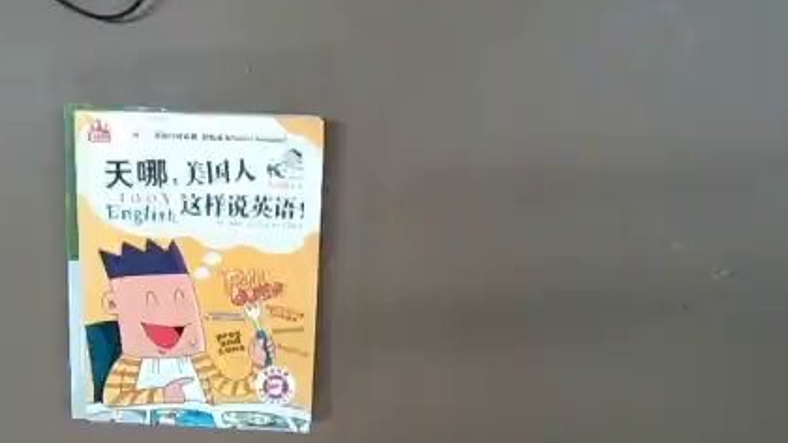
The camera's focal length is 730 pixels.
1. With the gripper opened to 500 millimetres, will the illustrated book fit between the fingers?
yes
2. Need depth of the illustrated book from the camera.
536 millimetres
